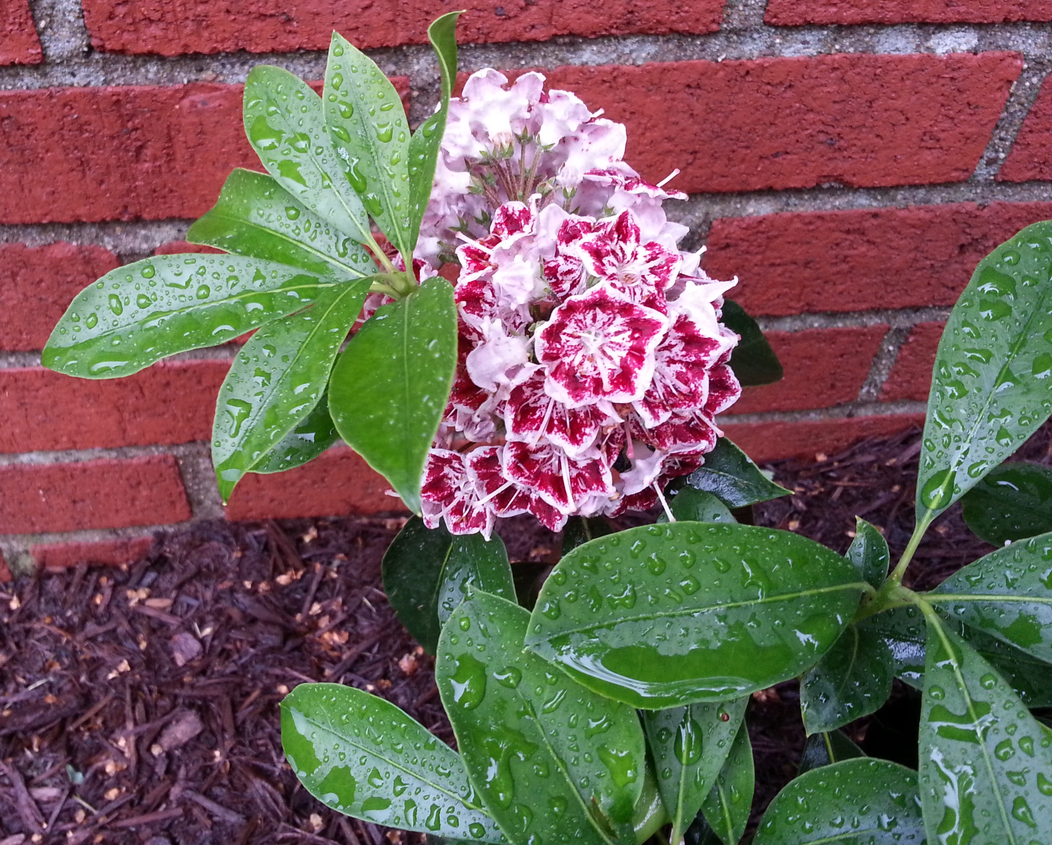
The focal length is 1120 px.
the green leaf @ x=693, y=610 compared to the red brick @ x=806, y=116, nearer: the green leaf
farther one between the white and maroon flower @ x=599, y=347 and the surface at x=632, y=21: the surface at x=632, y=21
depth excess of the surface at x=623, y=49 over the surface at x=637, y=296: 13cm
